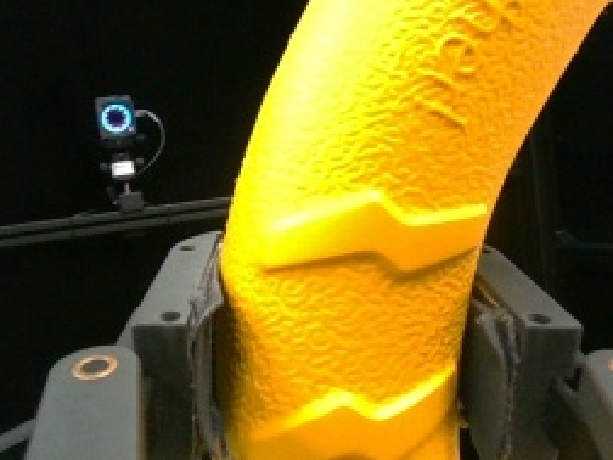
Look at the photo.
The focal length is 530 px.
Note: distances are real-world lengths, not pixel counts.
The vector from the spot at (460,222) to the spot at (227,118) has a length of 114.8 centimetres.
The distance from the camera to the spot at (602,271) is 132.7 centimetres.
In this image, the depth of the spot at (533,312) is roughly 7.8 centimetres.
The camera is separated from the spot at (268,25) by 120.9 centimetres.
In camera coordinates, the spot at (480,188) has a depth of 7.6 centimetres.
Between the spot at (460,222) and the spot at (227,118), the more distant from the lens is the spot at (227,118).
